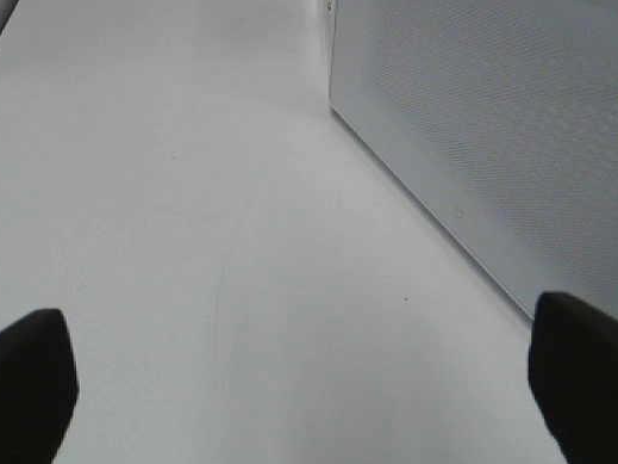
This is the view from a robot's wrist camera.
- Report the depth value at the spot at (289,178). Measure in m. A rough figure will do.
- Around 0.49 m
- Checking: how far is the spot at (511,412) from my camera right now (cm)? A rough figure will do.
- Around 37 cm
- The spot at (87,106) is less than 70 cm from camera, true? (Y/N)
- Y
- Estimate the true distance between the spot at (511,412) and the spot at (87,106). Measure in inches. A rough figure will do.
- Around 17 in
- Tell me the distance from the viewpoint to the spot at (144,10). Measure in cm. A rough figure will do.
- Around 64 cm
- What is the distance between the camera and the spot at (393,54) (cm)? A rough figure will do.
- Around 43 cm
